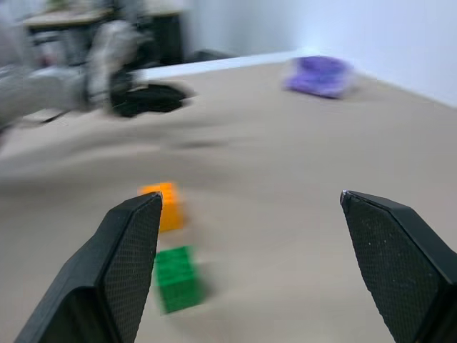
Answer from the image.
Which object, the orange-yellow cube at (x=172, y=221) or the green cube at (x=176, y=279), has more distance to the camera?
the orange-yellow cube
